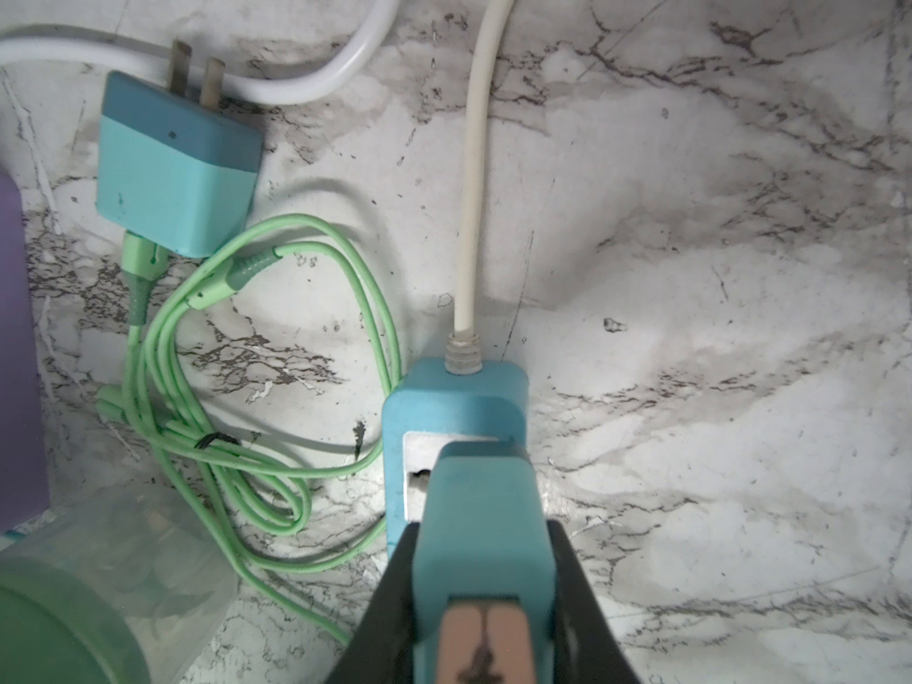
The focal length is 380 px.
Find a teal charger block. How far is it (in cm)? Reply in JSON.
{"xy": [179, 158], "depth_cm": 12.4}
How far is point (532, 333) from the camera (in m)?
0.15
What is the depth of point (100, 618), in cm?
13.2
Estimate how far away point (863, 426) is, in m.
0.14
